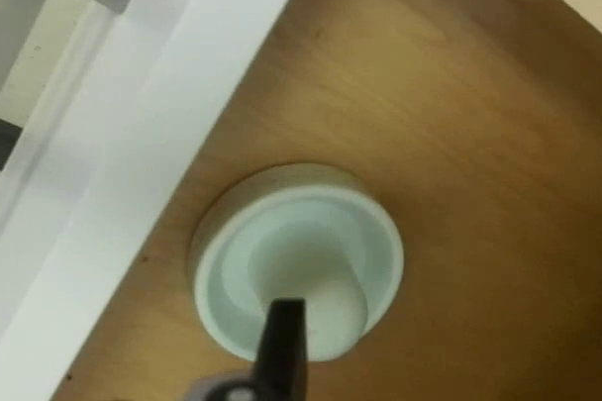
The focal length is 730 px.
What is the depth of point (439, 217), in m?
0.376
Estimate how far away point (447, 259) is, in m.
0.393
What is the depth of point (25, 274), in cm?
19.8
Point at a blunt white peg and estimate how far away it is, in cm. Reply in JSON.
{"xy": [337, 310], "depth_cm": 31.6}
